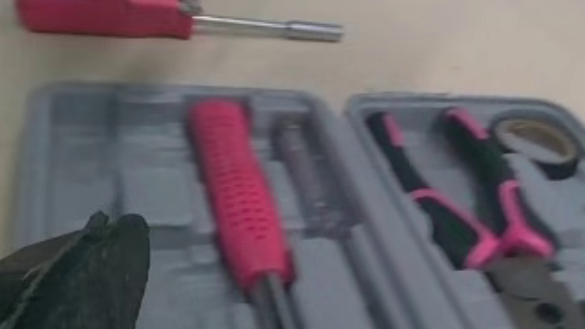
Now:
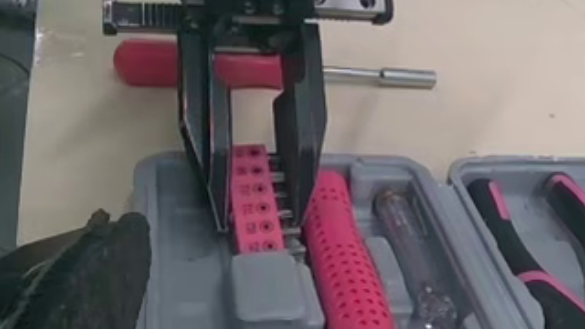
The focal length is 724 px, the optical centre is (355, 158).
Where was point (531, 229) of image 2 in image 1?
[422, 154]
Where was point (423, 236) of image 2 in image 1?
[317, 160]
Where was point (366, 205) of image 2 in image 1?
[264, 135]
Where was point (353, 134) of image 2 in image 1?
[258, 78]
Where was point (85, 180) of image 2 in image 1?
out of view
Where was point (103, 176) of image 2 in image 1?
out of view
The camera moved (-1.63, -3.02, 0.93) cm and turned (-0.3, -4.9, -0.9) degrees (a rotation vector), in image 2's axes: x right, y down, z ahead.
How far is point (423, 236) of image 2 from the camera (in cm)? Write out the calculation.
Match in image 1: (317, 160)
Lens distortion: small
With the camera's turn undone = (317, 160) rotated by (0.3, 4.9, 0.9) degrees = (379, 156)
Parallax in y = 156 - 236 = -80 px
Pixels from centre = 156 - 158 = -2 px
Depth = (focal length · move down - pixels from centre · move ahead) / parallax = (724 · (-3.02) - (-2) · 0.93) / (-80) = (-2186.48 - (-1.86)) / (-80) = -2184.62 / (-80) = 27.3 cm
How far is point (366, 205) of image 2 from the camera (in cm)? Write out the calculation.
Match in image 1: (264, 135)
Lens distortion: small
With the camera's turn undone = (264, 135) rotated by (0.3, 4.9, 0.9) degrees = (327, 130)
Parallax in y = 130 - 205 = -75 px
Pixels from centre = 130 - 158 = -28 px
Depth = (focal length · move down - pixels from centre · move ahead) / parallax = (724 · (-3.02) - (-28) · 0.93) / (-75) = (-2186.48 - (-26.04)) / (-75) = -2160.44 / (-75) = 28.8 cm
